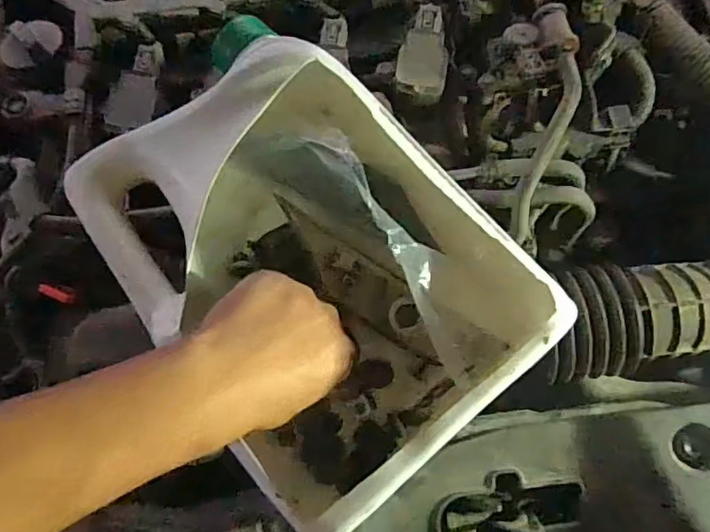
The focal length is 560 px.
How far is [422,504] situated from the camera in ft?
1.346

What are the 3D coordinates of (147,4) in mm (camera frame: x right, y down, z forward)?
(-178, -225, 475)

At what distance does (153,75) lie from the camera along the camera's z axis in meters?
0.458

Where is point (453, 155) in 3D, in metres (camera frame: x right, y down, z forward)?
(0.084, -0.095, 0.474)

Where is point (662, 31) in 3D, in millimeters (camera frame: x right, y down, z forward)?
(264, -202, 470)

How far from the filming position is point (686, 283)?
422mm

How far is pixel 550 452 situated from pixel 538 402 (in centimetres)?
10.4

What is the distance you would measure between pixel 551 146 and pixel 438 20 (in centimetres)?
14.4

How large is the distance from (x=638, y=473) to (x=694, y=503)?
0.037 m

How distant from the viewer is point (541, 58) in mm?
437

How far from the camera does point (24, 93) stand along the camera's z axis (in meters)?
0.459

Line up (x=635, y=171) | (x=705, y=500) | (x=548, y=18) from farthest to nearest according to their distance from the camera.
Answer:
(x=635, y=171) > (x=548, y=18) > (x=705, y=500)

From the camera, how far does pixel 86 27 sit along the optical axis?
0.472 metres

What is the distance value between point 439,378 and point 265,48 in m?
0.255

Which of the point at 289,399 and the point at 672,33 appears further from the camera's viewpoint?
the point at 672,33

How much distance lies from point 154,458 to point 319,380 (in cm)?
9.6

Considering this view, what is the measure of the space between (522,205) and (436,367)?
0.135 metres

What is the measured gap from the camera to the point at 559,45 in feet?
1.407

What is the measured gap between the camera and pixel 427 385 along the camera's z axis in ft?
1.321

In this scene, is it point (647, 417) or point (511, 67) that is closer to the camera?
point (647, 417)

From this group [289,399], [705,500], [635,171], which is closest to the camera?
[289,399]

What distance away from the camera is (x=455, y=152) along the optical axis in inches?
18.63
